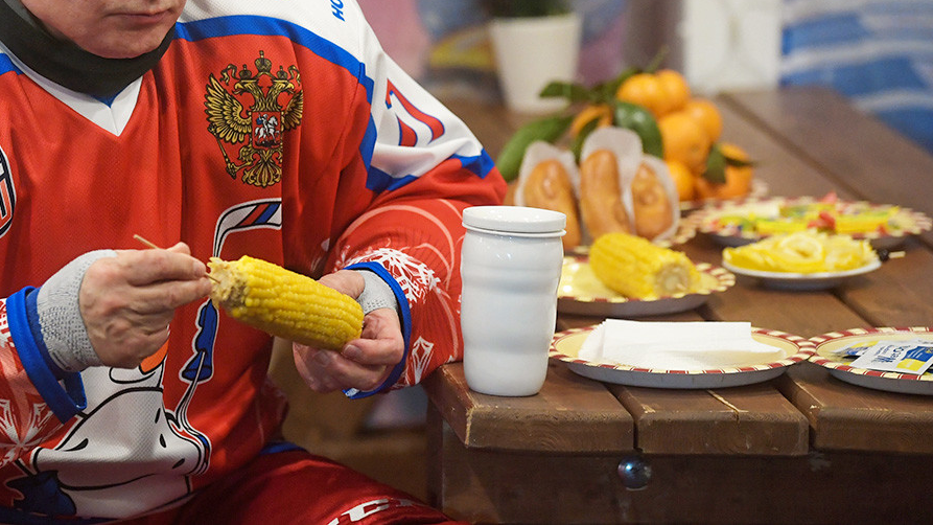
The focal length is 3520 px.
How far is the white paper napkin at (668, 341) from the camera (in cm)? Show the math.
Edge pixels: (582, 344), (781, 348)
Actual span ≈ 16.1 cm
Span in the image = √((781 - 582)² + (348 - 344)²) = 199 px
Depth = focal length · actual span / span in the image = 3520 · 16.1 / 199 = 284.8 cm
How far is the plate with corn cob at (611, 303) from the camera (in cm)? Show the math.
Edge pixels: (562, 268), (734, 284)
Actual span ≈ 14.7 cm
Span in the image = √((734 - 562)² + (284 - 268)²) = 173 px
Depth = focal length · actual span / span in the image = 3520 · 14.7 / 173 = 299.1 cm
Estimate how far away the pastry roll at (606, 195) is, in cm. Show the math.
Edge pixels: (595, 150), (615, 232)
Actual span ≈ 7.7 cm
Span in the image = √((615 - 595)² + (232 - 150)²) = 84 px
Depth = focal length · actual span / span in the image = 3520 · 7.7 / 84 = 322.7 cm
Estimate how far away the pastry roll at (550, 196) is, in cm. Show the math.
Edge pixels: (540, 161), (569, 249)
Actual span ≈ 8.5 cm
Span in the image = √((569 - 540)² + (249 - 161)²) = 93 px
Depth = focal length · actual span / span in the image = 3520 · 8.5 / 93 = 321.7 cm
